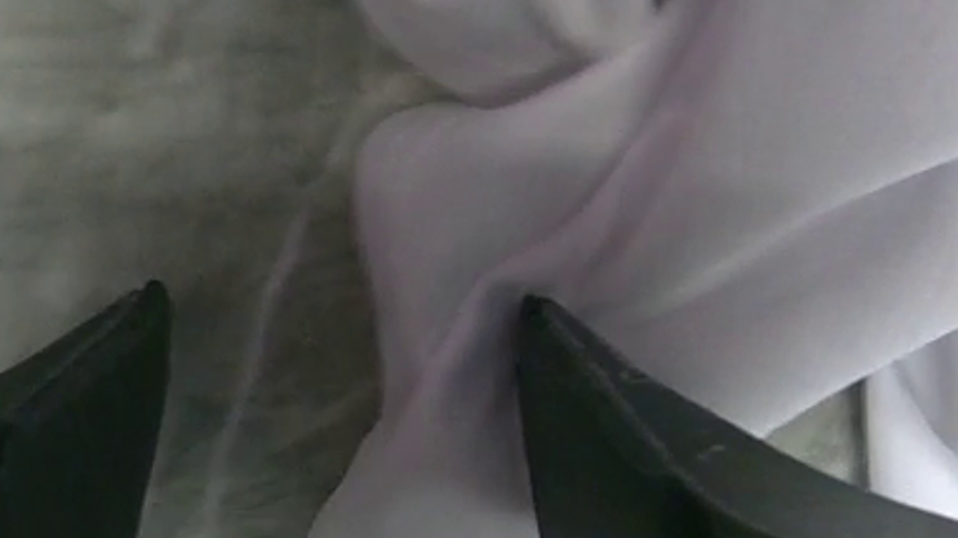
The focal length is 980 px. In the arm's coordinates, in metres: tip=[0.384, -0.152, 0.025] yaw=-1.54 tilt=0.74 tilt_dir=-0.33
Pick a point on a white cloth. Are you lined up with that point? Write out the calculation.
White cloth: pixel (879, 153)
Spot straight below the gripper: (321, 294)
Gap right in the picture: about 0.050 m
Gap up in the picture: about 0.030 m
Picture right, in the arm's axes = (cos(yaw), sin(yaw)) = (cos(-1.54), sin(-1.54)) = (0.031, -1.000)
Picture up, in the arm's axes = (-sin(yaw), cos(yaw)) = (1.000, 0.031)
Move = gap right * picture right + gap up * picture up = 0.050 * (0.031, -1.000) + 0.030 * (1.000, 0.031) = (0.032, -0.049) m
Target = tip + move = (0.384, -0.152) + (0.032, -0.049) = (0.416, -0.201) m
Distance to move = sqrt(0.032^2 + (-0.049)^2) = 0.059 m
Lined up (within 0.02 m)? 0.059 >= 0.02, so no
